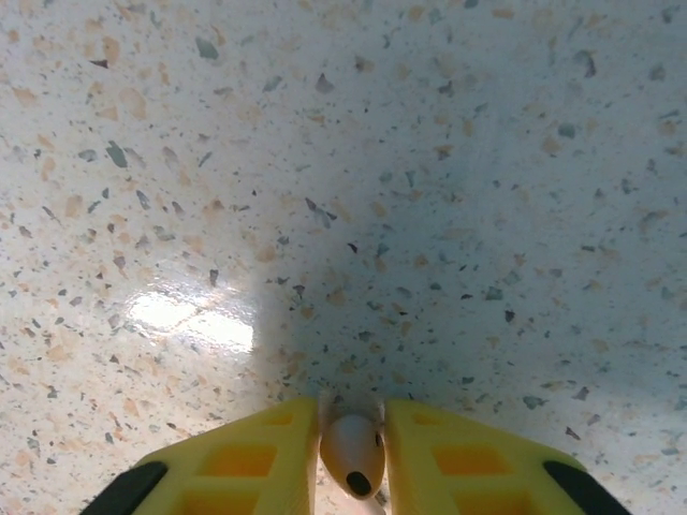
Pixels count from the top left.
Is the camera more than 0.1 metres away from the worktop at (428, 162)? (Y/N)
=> N.
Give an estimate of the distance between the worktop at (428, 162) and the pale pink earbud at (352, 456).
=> 0.060 metres.
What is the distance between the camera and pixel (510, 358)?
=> 0.086 metres.
